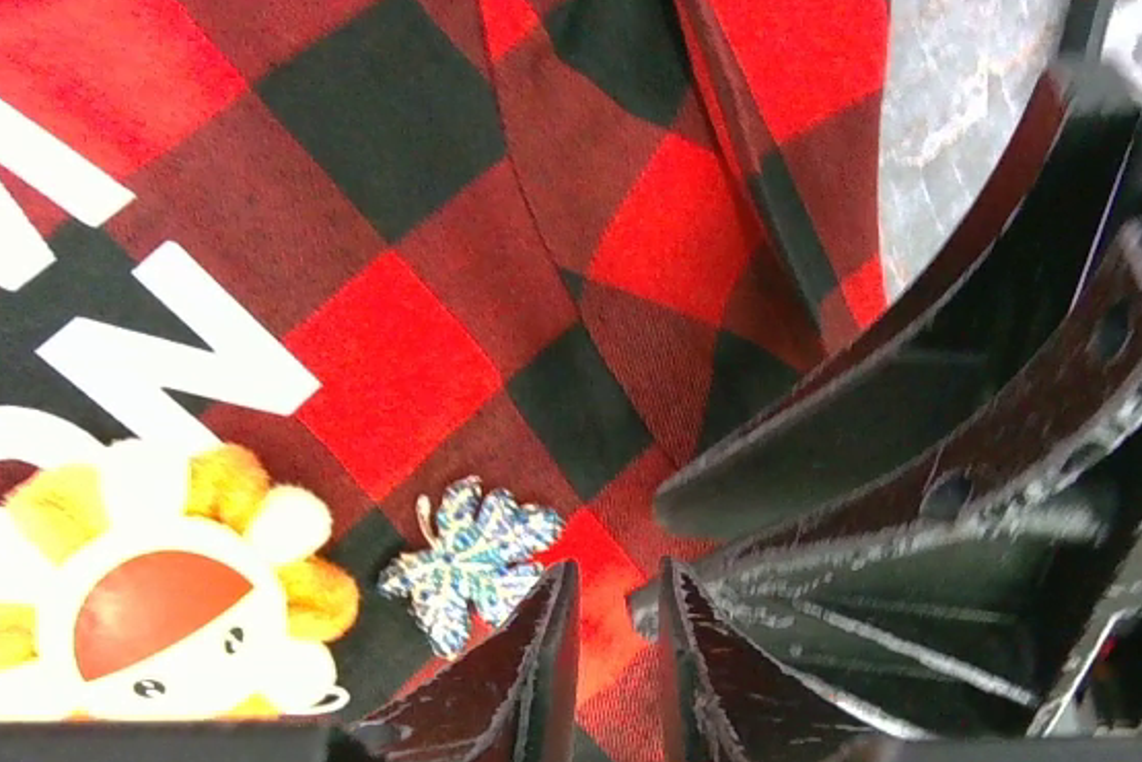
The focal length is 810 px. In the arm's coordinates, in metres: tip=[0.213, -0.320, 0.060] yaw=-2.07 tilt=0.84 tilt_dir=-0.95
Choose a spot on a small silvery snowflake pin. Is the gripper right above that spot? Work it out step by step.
Small silvery snowflake pin: at (476, 563)
Where the gripper would land: (542, 541)
Error right in the image ~ -0.015 m
Error up in the image ~ -0.004 m
Image right, in the arm's axes = (cos(yaw), sin(yaw)) = (cos(-2.07), sin(-2.07)) = (-0.479, -0.878)
Image up, in the arm's axes = (-sin(yaw), cos(yaw)) = (0.878, -0.479)
Move = error right * image right + error up * image up = -0.015 * (-0.479, -0.878) + (-0.004) * (0.878, -0.479) = (0.004, 0.015) m
New position = tip + move = (0.213, -0.320) + (0.004, 0.015) = (0.217, -0.305) m
Distance to move = sqrt(0.004**2 + 0.015**2) = 0.016 m
Lined up (within 0.02 m)? 0.016 < 0.02, so yes
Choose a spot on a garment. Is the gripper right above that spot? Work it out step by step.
Garment: at (548, 227)
Where the gripper would land: (542, 541)
Error right in the image ~ 0.003 m
Error up in the image ~ 0.070 m
Image right, in the arm's axes = (cos(yaw), sin(yaw)) = (cos(-2.07), sin(-2.07)) = (-0.479, -0.878)
Image up, in the arm's axes = (-sin(yaw), cos(yaw)) = (0.878, -0.479)
Move = error right * image right + error up * image up = 0.003 * (-0.479, -0.878) + 0.070 * (0.878, -0.479) = (0.060, -0.036) m
New position = tip + move = (0.213, -0.320) + (0.060, -0.036) = (0.273, -0.356) m
Distance to move = sqrt(0.060**2 + (-0.036)**2) = 0.070 m
Lined up (within 0.02 m)? 0.070 >= 0.02, so no
